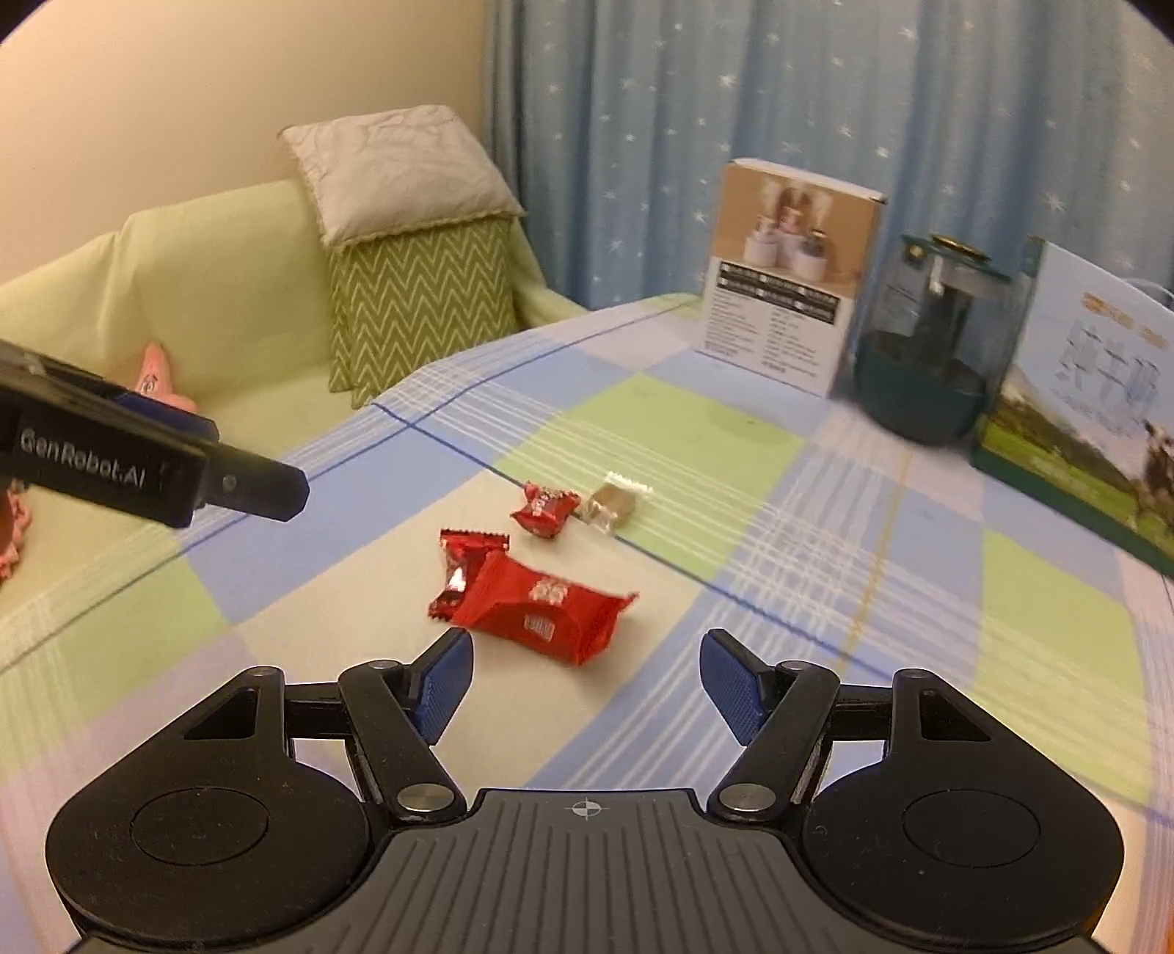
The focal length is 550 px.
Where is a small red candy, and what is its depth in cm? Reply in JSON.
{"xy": [548, 508], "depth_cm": 27.6}
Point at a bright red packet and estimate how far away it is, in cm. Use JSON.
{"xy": [564, 621], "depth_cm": 21.1}
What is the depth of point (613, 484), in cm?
30.5
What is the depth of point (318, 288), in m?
1.008
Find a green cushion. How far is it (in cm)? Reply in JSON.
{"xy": [425, 296], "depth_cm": 100.6}
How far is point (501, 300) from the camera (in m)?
1.101
